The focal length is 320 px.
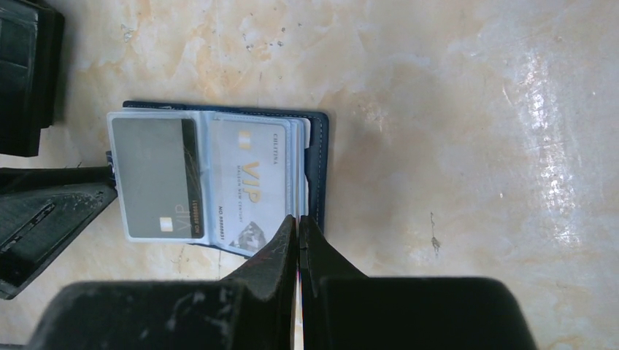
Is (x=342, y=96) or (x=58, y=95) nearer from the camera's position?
(x=342, y=96)

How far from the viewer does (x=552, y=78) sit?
135 millimetres

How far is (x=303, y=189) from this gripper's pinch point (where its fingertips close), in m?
0.040

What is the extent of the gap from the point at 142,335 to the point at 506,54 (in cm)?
16.6

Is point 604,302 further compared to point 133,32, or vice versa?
point 133,32

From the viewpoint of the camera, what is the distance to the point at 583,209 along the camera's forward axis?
14.2cm

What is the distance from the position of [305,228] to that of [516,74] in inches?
4.58

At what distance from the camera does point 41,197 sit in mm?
198

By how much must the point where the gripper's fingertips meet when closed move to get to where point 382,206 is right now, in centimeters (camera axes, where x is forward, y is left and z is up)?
(3.0, -4.5, 0.4)

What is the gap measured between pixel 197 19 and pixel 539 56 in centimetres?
18.6

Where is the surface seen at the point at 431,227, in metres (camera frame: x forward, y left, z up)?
(0.171, -0.066, -0.027)

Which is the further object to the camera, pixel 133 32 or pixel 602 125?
pixel 133 32

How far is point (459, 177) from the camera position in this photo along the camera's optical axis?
16.0 cm

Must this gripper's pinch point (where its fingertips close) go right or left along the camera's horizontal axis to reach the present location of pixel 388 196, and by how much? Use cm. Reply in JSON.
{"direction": "right", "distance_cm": 4.8}

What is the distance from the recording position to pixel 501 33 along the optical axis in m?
0.138

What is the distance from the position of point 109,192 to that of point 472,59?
0.236m

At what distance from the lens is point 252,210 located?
0.660 feet

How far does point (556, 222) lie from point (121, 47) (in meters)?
0.289

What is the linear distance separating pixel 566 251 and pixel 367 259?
0.099 m

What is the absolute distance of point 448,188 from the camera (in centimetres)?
16.3

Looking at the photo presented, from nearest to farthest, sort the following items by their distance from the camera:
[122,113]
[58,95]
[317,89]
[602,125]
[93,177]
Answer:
1. [602,125]
2. [317,89]
3. [122,113]
4. [93,177]
5. [58,95]

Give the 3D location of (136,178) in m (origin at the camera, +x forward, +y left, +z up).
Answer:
(0.215, 0.119, -0.001)

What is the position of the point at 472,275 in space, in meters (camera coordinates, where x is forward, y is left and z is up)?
(0.175, -0.091, -0.055)

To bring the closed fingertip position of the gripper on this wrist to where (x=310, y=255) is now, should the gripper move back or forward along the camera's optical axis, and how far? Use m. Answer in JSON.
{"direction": "back", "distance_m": 0.055}

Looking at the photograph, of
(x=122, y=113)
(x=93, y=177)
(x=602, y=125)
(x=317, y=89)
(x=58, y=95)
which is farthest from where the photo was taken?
(x=58, y=95)

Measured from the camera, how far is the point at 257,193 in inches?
7.74

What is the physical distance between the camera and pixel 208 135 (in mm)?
202
